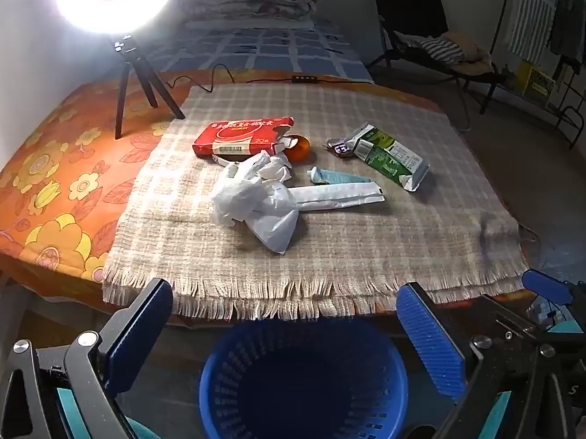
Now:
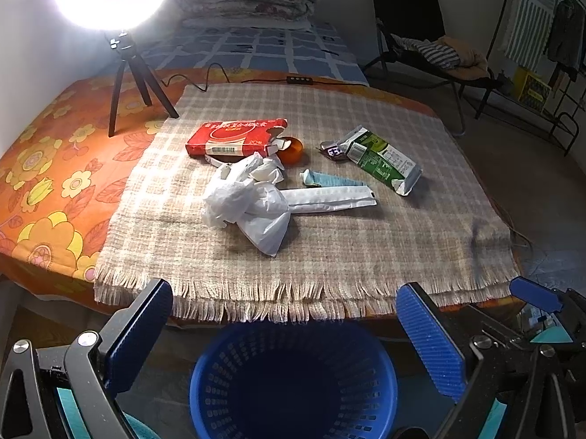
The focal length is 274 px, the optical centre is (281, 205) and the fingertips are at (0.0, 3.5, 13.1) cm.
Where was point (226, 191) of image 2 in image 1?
[234, 189]
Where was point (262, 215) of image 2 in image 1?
[270, 213]
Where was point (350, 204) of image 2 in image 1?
[358, 201]
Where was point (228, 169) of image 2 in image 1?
[236, 168]
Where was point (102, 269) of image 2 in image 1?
[110, 270]
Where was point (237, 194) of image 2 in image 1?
[245, 193]
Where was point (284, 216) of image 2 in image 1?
[292, 213]
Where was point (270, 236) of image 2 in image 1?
[278, 234]
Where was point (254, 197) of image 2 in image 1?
[262, 195]
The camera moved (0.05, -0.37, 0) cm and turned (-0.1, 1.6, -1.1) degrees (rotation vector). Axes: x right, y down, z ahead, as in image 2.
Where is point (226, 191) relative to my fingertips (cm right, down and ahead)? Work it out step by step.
Same point in image 1: (234, 189)
Lens distortion: small
Without the rotation = (234, 189) rotated by (0.1, -1.6, 1.1) degrees = (226, 187)
Disparity in y = 187 - 191 = -4 px, too small to triangulate
Estimated depth ~ 31.1 cm
Right of the camera = (x - centre x) * depth / focal length = (226 - 281) * 31.1 / 274 = -6.2 cm
Down from the camera = (y - centre y) * depth / focal length = (191 - 205) * 31.1 / 274 = -1.6 cm
From the fingertips = (right, down, depth) - fingertips = (-6.2, -1.6, 31.1) - (0.0, 3.5, 13.1) = (-6.2, -5.1, 18.0) cm
Between the fingers? no
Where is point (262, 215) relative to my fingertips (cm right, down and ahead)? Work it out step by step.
Same point in image 1: (270, 213)
Lens distortion: small
Without the rotation = (270, 213) rotated by (0.1, -1.6, 1.1) degrees = (262, 212)
Disparity in y = 212 - 215 = -3 px, too small to triangulate
Estimated depth ~ 33.0 cm
Right of the camera = (x - centre x) * depth / focal length = (262 - 281) * 33.0 / 274 = -2.3 cm
Down from the camera = (y - centre y) * depth / focal length = (215 - 205) * 33.0 / 274 = 1.2 cm
From the fingertips = (right, down, depth) - fingertips = (-2.3, 1.2, 33.0) - (0.0, 3.5, 13.1) = (-2.3, -2.3, 19.9) cm
Between the fingers? no
